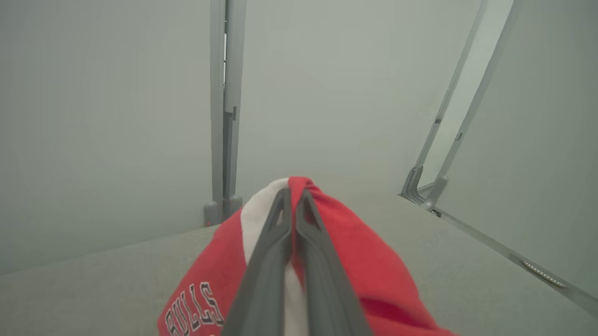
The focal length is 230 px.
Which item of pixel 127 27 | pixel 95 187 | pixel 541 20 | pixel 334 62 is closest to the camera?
pixel 127 27

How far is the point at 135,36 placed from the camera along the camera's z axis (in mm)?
388

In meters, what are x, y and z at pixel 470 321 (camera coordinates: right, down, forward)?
(0.215, 0.200, 0.276)

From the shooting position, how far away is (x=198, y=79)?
0.477 meters

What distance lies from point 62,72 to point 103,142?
0.431ft

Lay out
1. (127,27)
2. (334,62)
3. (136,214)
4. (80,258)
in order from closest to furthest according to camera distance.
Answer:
(80,258) → (127,27) → (136,214) → (334,62)

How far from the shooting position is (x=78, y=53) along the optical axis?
354 mm

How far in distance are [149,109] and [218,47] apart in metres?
0.188

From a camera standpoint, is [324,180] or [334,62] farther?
[324,180]

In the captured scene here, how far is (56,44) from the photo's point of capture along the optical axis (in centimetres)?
33.3

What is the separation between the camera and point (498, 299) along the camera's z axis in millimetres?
316

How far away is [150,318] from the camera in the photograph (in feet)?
0.734

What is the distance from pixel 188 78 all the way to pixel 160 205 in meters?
0.299

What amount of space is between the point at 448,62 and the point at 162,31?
1.042 meters

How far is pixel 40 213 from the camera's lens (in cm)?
40.8

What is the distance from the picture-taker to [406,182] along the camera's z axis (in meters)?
1.178

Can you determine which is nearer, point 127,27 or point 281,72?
point 127,27

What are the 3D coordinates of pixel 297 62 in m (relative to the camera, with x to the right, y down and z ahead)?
(-0.002, -0.254, 0.588)

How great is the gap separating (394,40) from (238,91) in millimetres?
536

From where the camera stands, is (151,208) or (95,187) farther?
(151,208)

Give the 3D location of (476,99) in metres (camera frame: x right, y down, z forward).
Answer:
(0.762, -0.270, 0.963)

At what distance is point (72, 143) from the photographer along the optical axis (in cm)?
39.9

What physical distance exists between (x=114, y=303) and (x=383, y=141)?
35.63 inches
